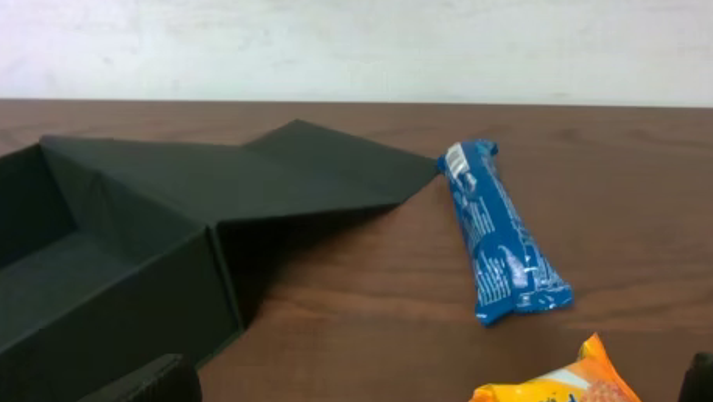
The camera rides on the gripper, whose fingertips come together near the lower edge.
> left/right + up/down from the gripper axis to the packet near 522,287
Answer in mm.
52 mm to the right; 95 mm down
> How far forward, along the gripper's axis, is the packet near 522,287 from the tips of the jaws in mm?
approx. 181 mm
